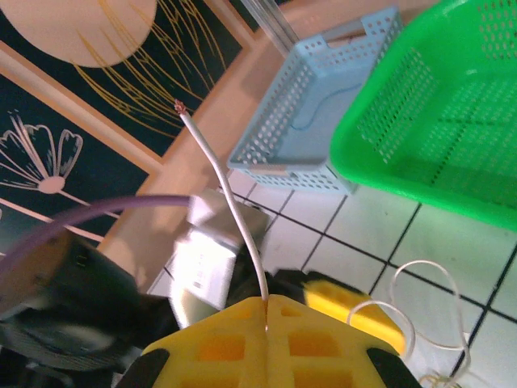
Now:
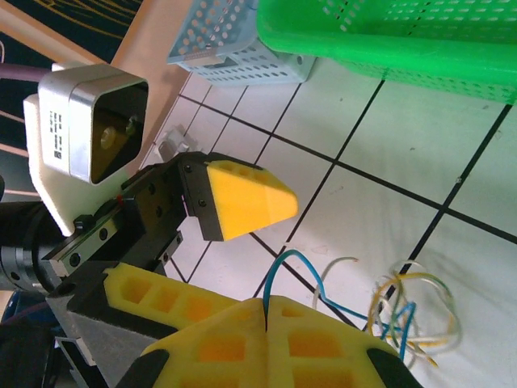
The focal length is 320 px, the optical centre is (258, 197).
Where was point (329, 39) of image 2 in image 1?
[403, 186]
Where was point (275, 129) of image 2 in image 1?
[326, 230]
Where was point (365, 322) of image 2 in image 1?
out of view
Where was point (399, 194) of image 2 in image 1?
[447, 294]
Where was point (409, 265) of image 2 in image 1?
[463, 354]
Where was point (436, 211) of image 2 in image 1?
[481, 310]
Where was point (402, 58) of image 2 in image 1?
[466, 211]
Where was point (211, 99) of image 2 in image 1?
[256, 195]
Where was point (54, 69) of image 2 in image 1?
moved
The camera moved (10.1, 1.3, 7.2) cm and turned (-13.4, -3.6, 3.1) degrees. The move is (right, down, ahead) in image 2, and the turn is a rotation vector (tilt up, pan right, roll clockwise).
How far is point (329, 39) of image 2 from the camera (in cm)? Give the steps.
Same point in image 1: (403, 186)
Lens distortion: small
With the camera's turn undone = (403, 186) rotated by (13.4, 3.6, -3.1) degrees = (432, 98)
Disparity in x = 432 - 329 = 103 px
Pixels from centre = 432 - 258 = 174 px
Depth = (focal length · move right - pixels from centre · move ahead) / disparity = (320 · 10.1 - 174 · 7.2) / 103 = (3232 - 1252.8) / 103 = 1979.2 / 103 = 19.2 cm
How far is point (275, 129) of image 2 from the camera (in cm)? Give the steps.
Same point in image 1: (326, 230)
Lens distortion: small
With the camera's turn undone = (326, 230) rotated by (13.4, 3.6, -3.1) degrees = (347, 150)
Disparity in x = 347 - 275 = 72 px
Pixels from centre = 347 - 258 = 89 px
Depth = (focal length · move right - pixels from centre · move ahead) / disparity = (320 · 10.1 - 89 · 7.2) / 72 = (3232 - 640.8) / 72 = 2591.2 / 72 = 36.0 cm
